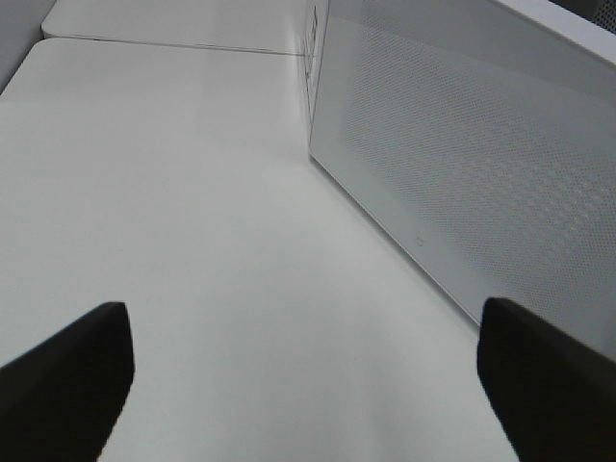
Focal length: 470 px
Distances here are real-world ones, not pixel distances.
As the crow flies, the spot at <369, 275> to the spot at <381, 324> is 5.1cm.
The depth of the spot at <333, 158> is 50.1cm.
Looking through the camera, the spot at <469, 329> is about 41.4cm away.
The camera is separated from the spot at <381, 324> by 40.8cm.
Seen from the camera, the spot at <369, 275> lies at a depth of 44.1cm.
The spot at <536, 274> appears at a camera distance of 34.3cm.
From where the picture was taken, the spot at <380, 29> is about 37.6cm away.
